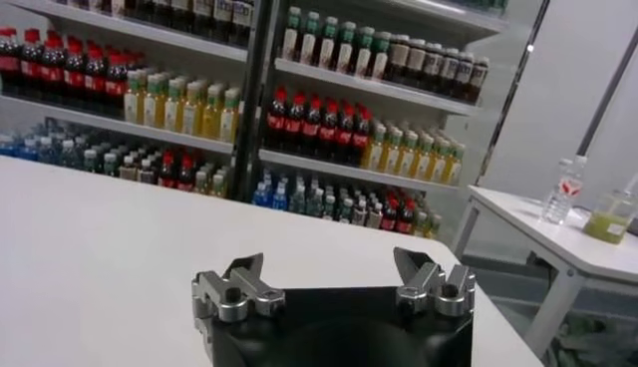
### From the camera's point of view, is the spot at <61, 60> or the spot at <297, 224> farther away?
Seen from the camera, of the spot at <297, 224> and the spot at <61, 60> the further one is the spot at <61, 60>.

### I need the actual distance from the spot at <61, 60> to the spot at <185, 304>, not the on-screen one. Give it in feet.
Going straight from the spot at <61, 60> to the spot at <185, 304> covers 4.2 ft.

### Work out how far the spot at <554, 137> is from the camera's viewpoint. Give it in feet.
The spot at <554, 137> appears at a camera distance of 6.7 ft.

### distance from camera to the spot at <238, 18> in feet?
The depth of the spot at <238, 18> is 4.0 ft.

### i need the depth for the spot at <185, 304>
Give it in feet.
The range from the camera to the spot at <185, 304> is 1.2 ft.

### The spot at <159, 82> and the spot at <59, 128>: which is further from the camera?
Between the spot at <159, 82> and the spot at <59, 128>, the more distant from the lens is the spot at <59, 128>.

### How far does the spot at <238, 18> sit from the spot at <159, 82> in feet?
The distance from the spot at <159, 82> to the spot at <238, 18> is 1.3 ft.

